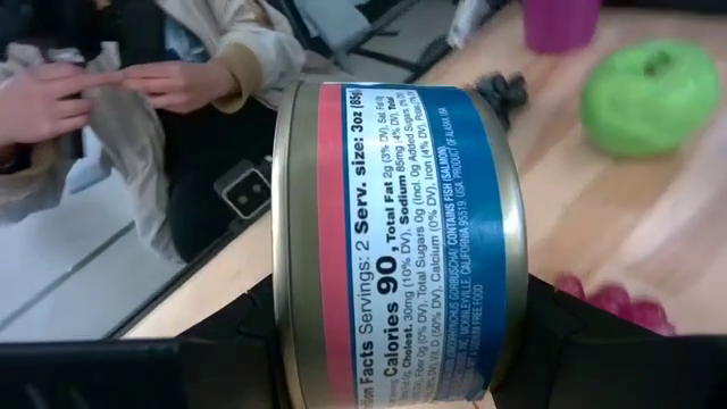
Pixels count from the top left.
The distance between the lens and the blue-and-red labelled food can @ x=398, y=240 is 0.064 m.
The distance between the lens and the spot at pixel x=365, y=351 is 0.065 m.
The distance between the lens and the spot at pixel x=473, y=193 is 0.066 m.
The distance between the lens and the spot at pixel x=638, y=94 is 0.246 m.
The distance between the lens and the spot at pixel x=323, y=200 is 0.064 m.
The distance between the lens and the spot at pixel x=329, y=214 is 0.064 m.
